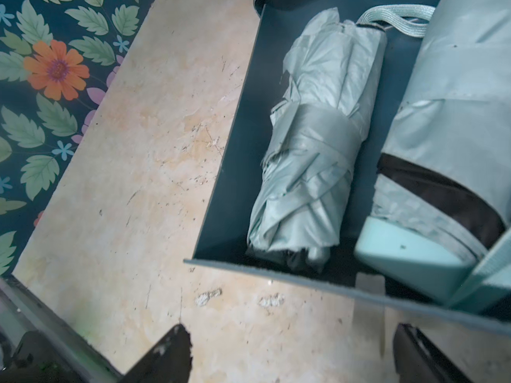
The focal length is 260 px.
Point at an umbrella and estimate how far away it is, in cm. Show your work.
Location: (321, 118)
Edges: (285, 264), (344, 21)
Span in the image = √((344 - 285)² + (264 - 21)²) = 250 px
True span ≈ 13.6 cm
Distance from the camera = focal length · true span / span in the image = 260 · 13.6 / 250 = 14.1 cm
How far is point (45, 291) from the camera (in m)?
0.348
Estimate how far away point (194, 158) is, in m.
0.286
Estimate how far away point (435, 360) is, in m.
0.073
